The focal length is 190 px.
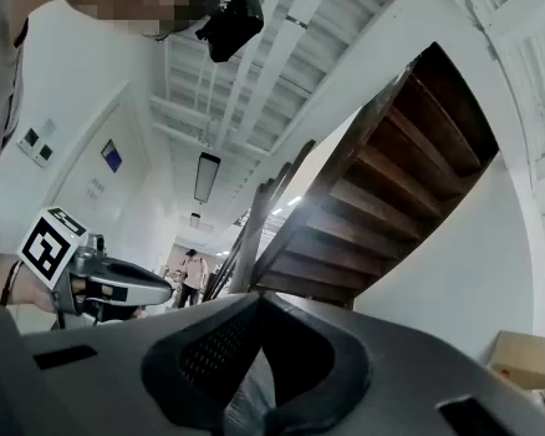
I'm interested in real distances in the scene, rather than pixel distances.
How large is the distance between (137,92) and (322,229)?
1570mm

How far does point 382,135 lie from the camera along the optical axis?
36.68 inches

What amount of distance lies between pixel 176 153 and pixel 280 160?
1477 millimetres

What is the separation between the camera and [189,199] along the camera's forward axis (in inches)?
138.41

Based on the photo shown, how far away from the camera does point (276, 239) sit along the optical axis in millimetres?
1477

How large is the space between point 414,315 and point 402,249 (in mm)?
612

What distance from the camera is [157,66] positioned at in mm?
938

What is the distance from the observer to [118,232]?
1.461m

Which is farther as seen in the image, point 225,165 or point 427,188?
point 225,165

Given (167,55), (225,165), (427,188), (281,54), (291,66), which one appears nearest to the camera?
(281,54)

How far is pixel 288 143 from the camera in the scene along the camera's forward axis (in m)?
1.344

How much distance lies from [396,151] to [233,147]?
152.3cm

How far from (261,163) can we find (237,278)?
114.3 cm

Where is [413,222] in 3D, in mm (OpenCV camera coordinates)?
(1226, 56, 1434)

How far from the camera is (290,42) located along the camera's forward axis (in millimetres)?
642

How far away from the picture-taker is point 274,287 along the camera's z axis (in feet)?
5.824

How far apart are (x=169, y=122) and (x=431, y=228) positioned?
2560 millimetres

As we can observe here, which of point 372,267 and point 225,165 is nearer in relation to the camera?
point 372,267

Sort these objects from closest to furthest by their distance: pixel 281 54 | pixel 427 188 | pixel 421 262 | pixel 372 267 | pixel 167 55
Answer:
1. pixel 281 54
2. pixel 167 55
3. pixel 427 188
4. pixel 421 262
5. pixel 372 267

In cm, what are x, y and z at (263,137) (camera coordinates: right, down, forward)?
(-8.5, -75.3, 166.7)

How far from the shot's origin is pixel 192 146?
1973 mm

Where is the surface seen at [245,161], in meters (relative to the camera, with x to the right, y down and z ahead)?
(-0.308, -0.653, 2.090)

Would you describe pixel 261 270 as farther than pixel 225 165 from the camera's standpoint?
No
